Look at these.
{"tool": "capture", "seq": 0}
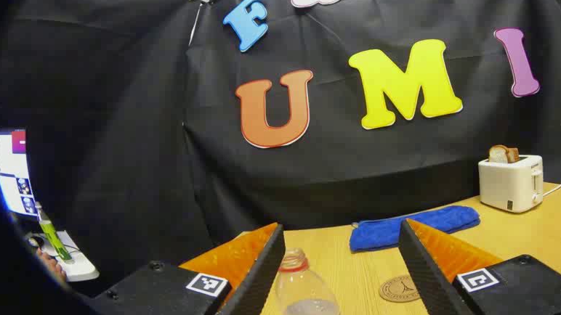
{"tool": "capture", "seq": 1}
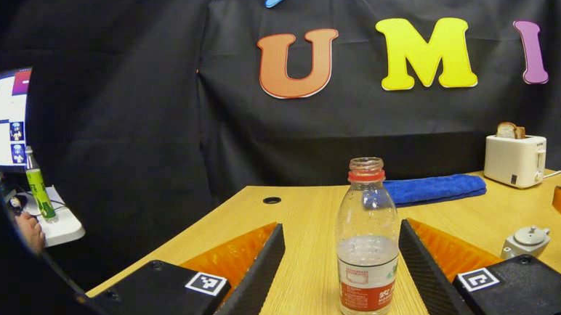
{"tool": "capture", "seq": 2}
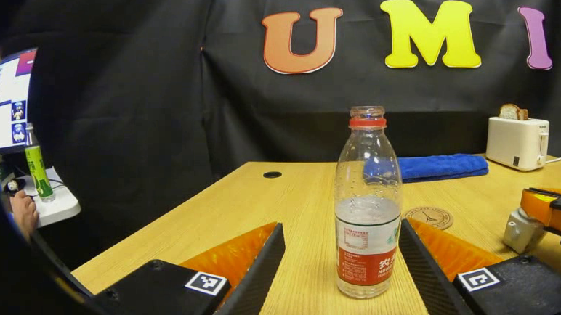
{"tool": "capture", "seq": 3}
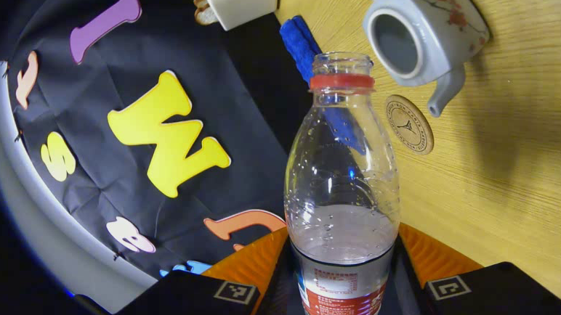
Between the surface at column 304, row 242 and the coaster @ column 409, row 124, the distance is 24.5 centimeters.
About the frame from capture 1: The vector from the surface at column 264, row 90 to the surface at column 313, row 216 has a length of 51.1 centimeters.
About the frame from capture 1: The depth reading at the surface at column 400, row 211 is 46.2 centimeters.
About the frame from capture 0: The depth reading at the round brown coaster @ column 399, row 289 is 30.4 centimeters.
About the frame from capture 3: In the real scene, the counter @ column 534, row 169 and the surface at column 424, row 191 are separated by 27.4 centimeters, point to point.
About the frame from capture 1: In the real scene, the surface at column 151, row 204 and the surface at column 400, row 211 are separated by 75.0 centimeters, point to point.
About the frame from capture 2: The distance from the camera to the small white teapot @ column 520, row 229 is 14.4 centimeters.
